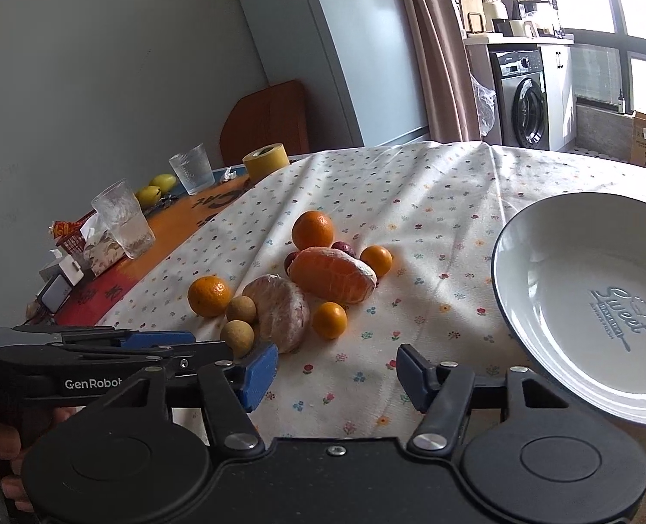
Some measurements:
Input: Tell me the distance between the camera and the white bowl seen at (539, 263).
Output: 19.1 cm
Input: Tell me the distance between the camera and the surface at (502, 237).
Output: 19.0 cm
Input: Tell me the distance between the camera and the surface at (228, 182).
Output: 64.8 cm
